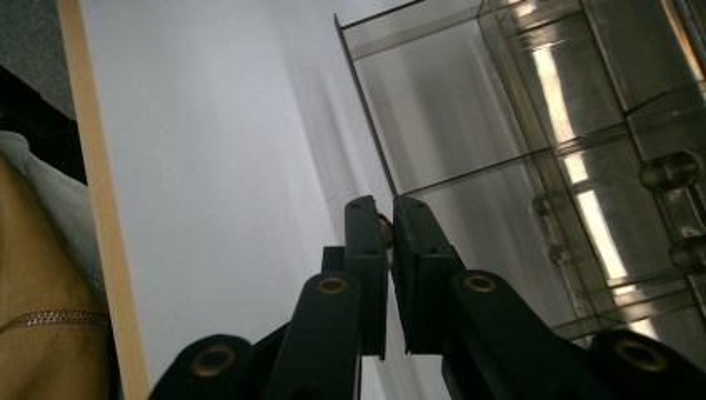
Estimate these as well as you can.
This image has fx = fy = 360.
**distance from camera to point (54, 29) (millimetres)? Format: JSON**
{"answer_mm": 903}

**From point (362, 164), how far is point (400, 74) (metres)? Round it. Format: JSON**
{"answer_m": 0.06}

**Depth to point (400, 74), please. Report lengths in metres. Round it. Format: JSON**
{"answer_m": 0.20}

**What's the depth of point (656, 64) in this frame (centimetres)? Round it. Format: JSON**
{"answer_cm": 11}

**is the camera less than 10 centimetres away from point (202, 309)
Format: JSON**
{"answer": false}

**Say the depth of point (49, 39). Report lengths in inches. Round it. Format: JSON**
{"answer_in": 35}

